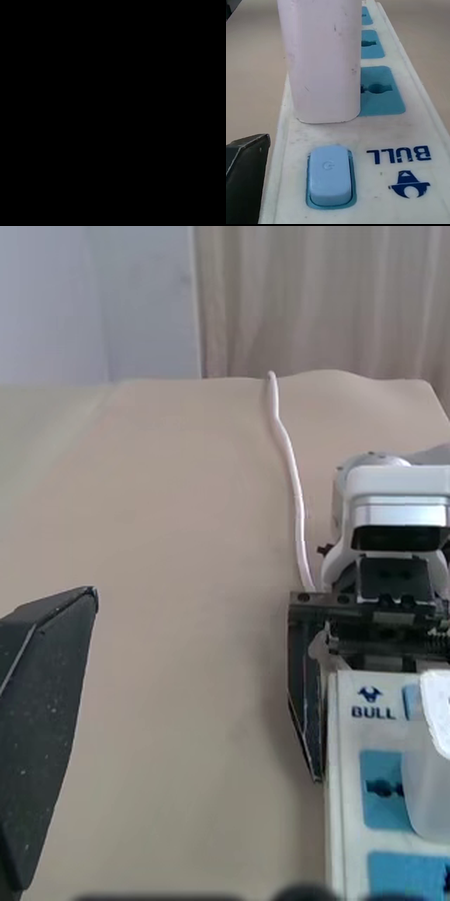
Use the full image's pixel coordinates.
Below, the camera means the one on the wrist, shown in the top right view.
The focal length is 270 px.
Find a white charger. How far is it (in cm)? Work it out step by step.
Position in the image: (320, 42)
Opposite edges: (283, 39), (360, 38)
Apparent size = √((360 − 283)² + (39 − 38)²) = 77 px
Physical size ≈ 2.1 cm
Distance = focal length × physical size ÷ apparent size = 270 × 2.1 ÷ 77 = 7.4 cm
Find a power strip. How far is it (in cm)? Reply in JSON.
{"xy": [402, 159], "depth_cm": 7.5}
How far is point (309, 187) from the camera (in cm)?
6.8
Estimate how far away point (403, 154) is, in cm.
7.6
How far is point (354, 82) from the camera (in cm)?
7.9
